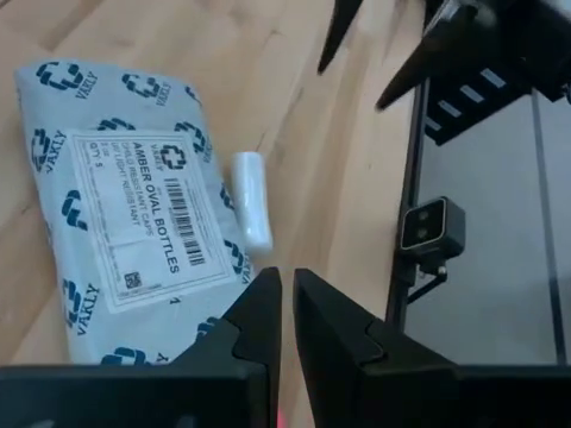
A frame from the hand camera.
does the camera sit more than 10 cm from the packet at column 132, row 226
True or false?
True
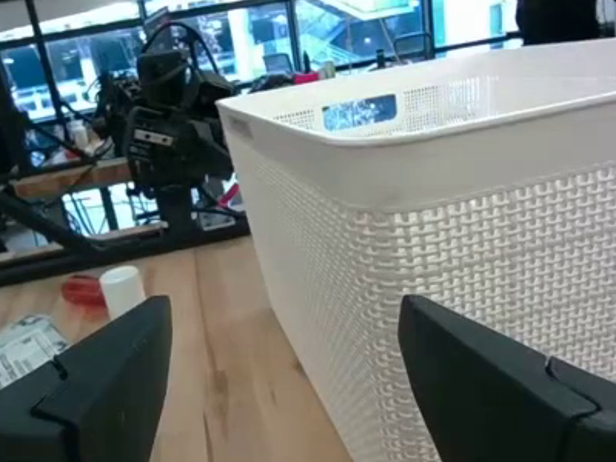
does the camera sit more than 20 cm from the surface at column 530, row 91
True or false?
True
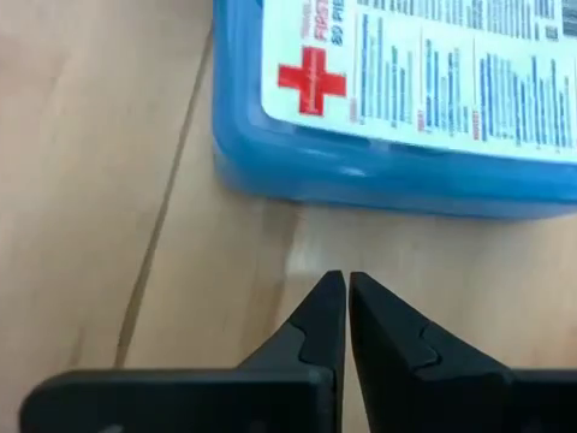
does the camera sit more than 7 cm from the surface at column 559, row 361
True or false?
True
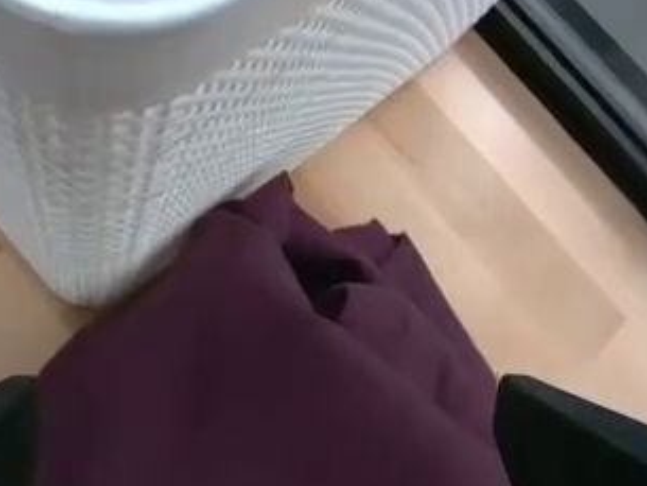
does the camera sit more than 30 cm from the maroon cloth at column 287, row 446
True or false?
False
